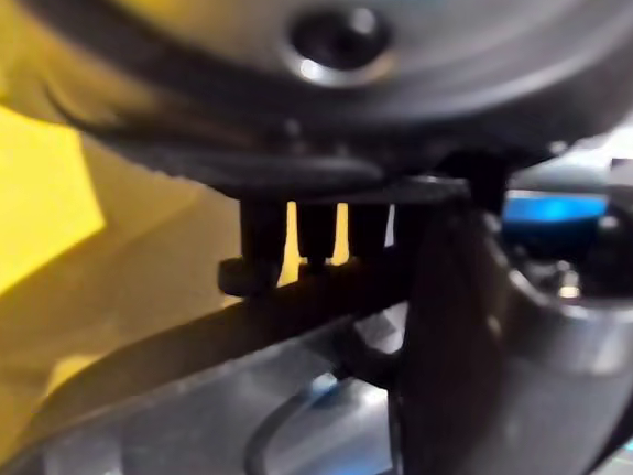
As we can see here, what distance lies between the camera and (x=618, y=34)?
40 millimetres

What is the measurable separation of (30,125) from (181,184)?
63 millimetres

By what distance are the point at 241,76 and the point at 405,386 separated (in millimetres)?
71

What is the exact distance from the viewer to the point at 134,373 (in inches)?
3.14

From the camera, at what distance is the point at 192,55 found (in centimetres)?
5.0

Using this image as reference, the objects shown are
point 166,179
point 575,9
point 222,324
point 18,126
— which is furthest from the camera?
point 166,179

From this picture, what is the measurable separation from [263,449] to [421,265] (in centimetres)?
6.8

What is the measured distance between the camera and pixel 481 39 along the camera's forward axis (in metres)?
0.044

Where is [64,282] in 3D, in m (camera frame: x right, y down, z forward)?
(-0.098, 0.018, 0.136)

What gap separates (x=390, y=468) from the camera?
104 millimetres

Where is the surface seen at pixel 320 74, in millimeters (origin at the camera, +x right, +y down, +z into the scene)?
(1, -24, 50)

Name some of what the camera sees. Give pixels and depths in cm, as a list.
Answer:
- glossy housing [199,414]: 8.1 cm

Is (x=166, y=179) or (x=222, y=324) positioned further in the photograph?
(x=166, y=179)

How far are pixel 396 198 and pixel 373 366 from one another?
0.050 metres

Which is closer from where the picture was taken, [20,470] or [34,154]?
[20,470]

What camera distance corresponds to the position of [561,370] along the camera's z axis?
0.042 metres

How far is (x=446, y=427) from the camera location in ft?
0.203

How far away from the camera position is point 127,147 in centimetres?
6.5
